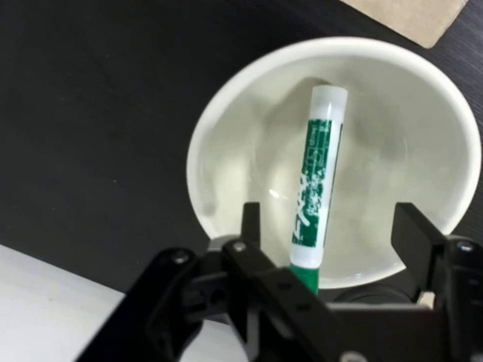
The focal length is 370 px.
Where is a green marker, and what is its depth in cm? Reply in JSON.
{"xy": [314, 186], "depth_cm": 19.0}
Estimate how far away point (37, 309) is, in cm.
38.8
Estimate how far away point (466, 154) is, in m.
0.162
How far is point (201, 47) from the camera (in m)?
0.197
